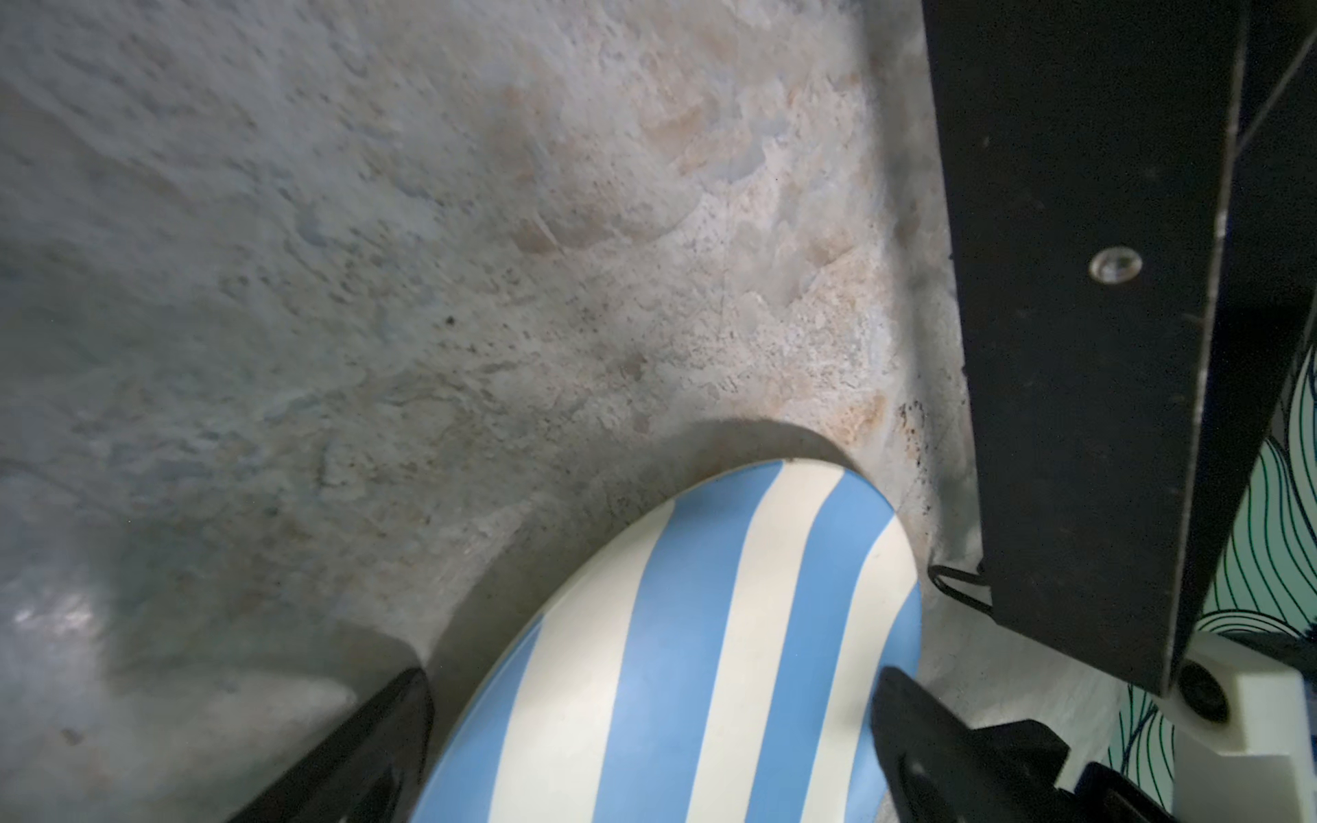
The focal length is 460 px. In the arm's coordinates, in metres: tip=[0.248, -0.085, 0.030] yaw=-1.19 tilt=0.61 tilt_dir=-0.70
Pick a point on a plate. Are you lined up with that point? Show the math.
Plate: at (698, 642)
Going straight down, the gripper lands at: (599, 631)
Gap right in the picture: about 0.031 m
Gap up in the picture: about -0.014 m
Picture right, in the arm's axes = (cos(yaw), sin(yaw)) = (cos(-1.19), sin(-1.19)) = (0.372, -0.928)
Picture up, in the arm's axes = (-sin(yaw), cos(yaw)) = (0.928, 0.372)
Move = gap right * picture right + gap up * picture up = 0.031 * (0.372, -0.928) + (-0.014) * (0.928, 0.372) = (-0.001, -0.034) m
Goal = tip + move = (0.248, -0.085) + (-0.001, -0.034) = (0.247, -0.119) m
Distance to move = sqrt((-0.001)^2 + (-0.034)^2) = 0.034 m
Lined up (within 0.02 m)? 0.034 >= 0.02, so no
